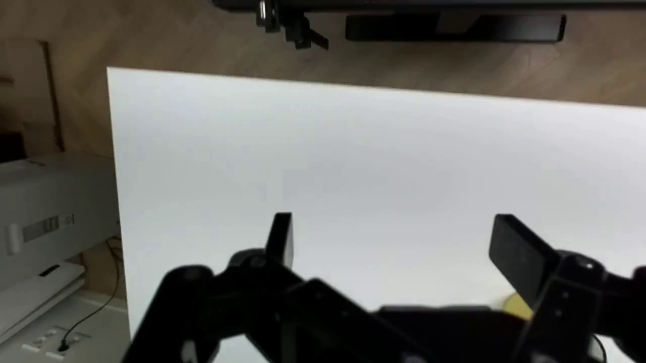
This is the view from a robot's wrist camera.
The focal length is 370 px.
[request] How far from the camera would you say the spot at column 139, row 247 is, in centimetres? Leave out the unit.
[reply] 63.5
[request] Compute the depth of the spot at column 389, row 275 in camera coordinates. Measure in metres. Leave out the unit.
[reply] 0.539
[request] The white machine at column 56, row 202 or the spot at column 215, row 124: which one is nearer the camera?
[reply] spot at column 215, row 124
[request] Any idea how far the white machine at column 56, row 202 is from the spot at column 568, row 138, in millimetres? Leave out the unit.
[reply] 1500
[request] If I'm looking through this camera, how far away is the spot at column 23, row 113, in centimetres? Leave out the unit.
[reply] 154.8
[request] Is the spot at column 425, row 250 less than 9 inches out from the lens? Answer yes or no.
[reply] No
